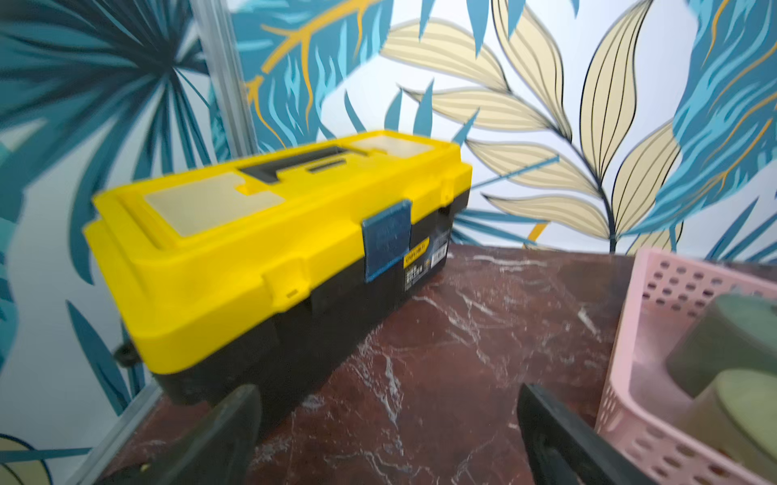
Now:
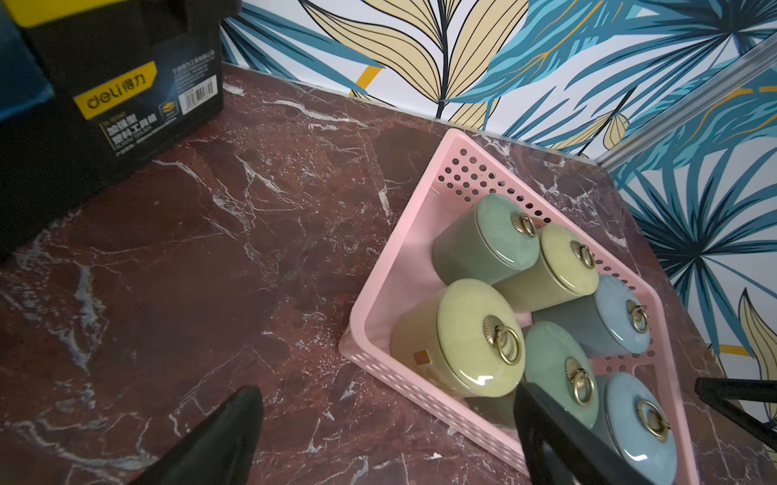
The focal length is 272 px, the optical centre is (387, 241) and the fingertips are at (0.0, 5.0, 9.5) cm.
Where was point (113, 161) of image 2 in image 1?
[402, 293]
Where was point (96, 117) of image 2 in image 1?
[406, 267]
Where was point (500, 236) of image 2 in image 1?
[771, 331]
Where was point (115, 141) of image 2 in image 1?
[407, 281]
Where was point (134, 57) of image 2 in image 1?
[424, 235]
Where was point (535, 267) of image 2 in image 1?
out of view
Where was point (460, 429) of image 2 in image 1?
out of view
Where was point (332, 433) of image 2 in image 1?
out of view
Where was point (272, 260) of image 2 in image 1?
[500, 364]
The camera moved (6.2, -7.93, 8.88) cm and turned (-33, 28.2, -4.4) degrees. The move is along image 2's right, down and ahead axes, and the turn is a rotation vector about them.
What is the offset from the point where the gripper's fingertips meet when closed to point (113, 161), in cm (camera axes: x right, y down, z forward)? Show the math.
In image 1: (402, 293)
Lens distortion: small
Without the rotation = (402, 293) rotated by (33, -28.2, 4.4) degrees = (254, 118)
Shift in x = 254 - 113 = 141 px
Pixels from centre = 254 - 387 = -133 px
Depth = (focal length * move right - pixels from centre * move ahead) / shift = (272 * 6.2 - (-133) * 8.88) / 141 = (1686.4 - (-1181.04)) / 141 = 2867.44 / 141 = 20.3 cm
Right of the camera ~ -20.6 cm
Down from the camera ~ -5.7 cm
From the fingertips = (right, down, depth) - fingertips = (-20.6, -5.7, 20.3) - (0.0, 5.0, 9.5) = (-20.6, -10.7, 10.8) cm
Would closing now pinch that exact spot? no
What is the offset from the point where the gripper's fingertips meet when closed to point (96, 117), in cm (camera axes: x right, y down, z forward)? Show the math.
In image 1: (406, 267)
Lens distortion: small
Without the rotation = (406, 267) rotated by (33, -28.2, 4.4) degrees = (258, 85)
Shift in x = 258 - 96 = 162 px
Pixels from centre = 258 - 387 = -129 px
Depth = (focal length * move right - pixels from centre * move ahead) / shift = (272 * 6.2 - (-129) * 8.88) / 162 = (1686.4 - (-1145.52)) / 162 = 2831.92 / 162 = 17.5 cm
Right of the camera ~ -18.8 cm
Down from the camera ~ -7.5 cm
From the fingertips = (right, down, depth) - fingertips = (-18.8, -7.5, 17.5) - (0.0, 5.0, 9.5) = (-18.8, -12.5, 8.0) cm
Would closing now pinch that exact spot? no
